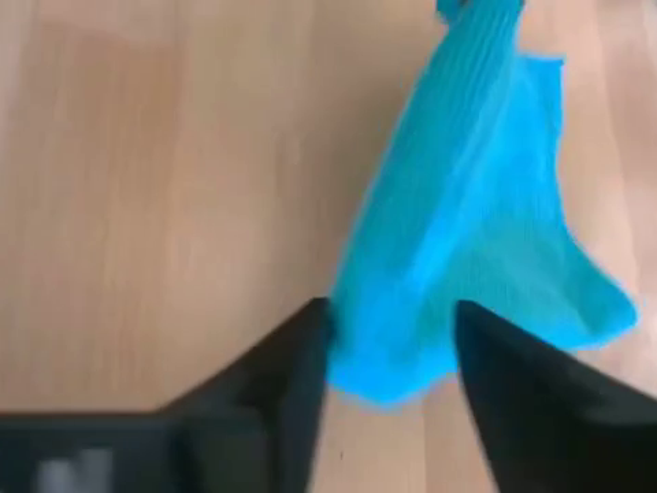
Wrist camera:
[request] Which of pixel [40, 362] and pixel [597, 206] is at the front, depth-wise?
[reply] Going with pixel [40, 362].
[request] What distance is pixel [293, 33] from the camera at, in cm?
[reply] 18.0 cm or so.
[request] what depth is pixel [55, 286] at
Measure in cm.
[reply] 13.1 cm, roughly.
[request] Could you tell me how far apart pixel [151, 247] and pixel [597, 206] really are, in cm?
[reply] My estimate is 21.7 cm.
